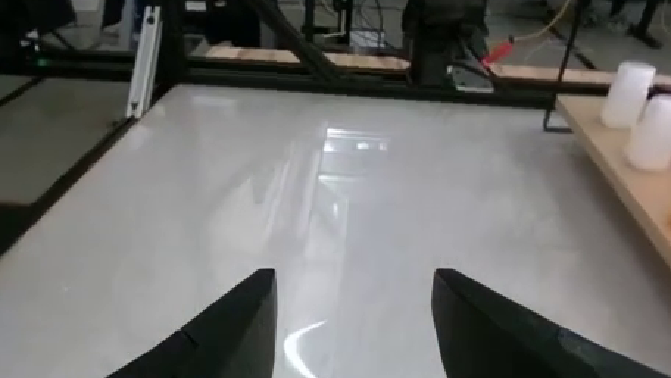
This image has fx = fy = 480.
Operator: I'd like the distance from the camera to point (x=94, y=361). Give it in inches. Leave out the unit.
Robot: 11.4
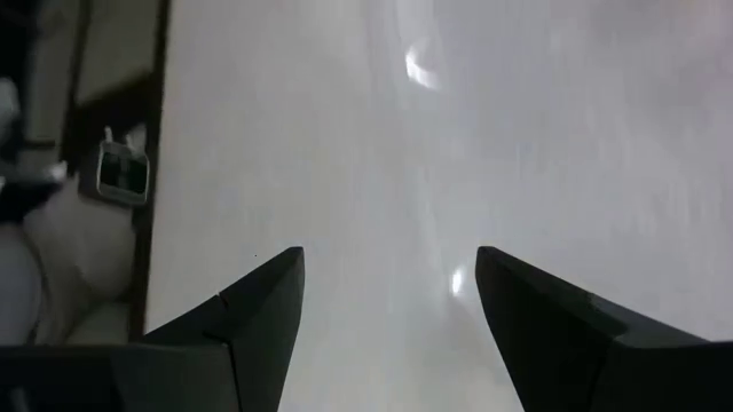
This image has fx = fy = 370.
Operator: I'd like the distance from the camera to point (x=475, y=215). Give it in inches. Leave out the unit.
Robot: 9.0
